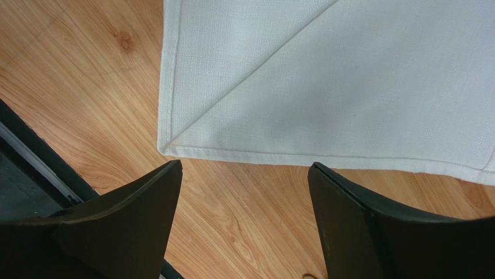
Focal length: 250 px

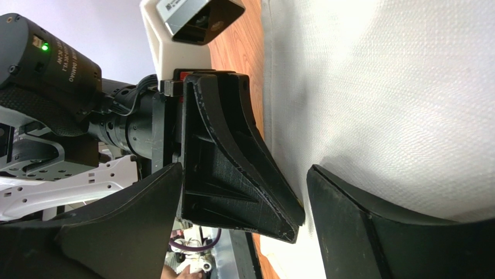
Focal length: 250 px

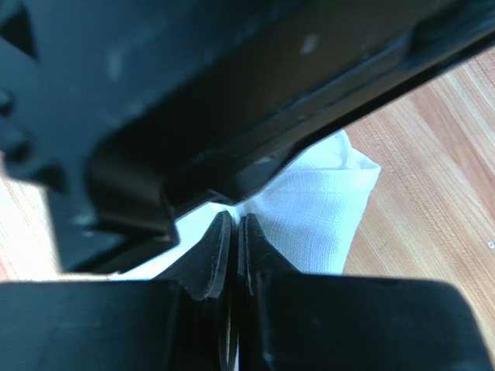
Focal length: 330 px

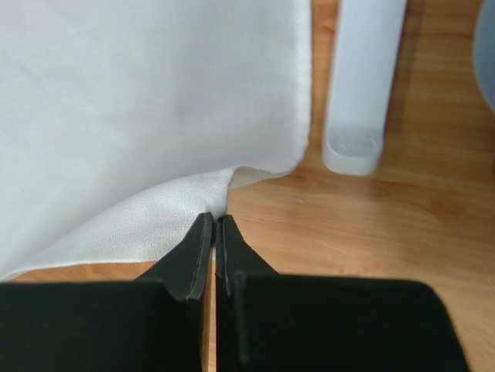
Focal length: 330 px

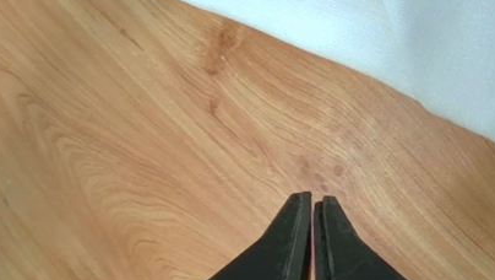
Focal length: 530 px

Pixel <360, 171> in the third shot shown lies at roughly 0.159 meters from the camera.
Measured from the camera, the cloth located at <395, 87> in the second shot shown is 0.098 meters away.
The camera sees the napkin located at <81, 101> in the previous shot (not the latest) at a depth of 0.232 meters.
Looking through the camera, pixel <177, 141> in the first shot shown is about 0.198 meters away.
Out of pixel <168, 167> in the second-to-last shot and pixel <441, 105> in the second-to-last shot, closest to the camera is pixel <441, 105> in the second-to-last shot.
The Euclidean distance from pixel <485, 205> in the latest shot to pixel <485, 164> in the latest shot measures 0.019 meters.
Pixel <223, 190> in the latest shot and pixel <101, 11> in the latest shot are 0.133 meters apart.
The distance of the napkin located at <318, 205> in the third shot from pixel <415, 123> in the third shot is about 0.072 meters.
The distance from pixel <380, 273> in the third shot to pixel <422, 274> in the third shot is 0.021 meters.
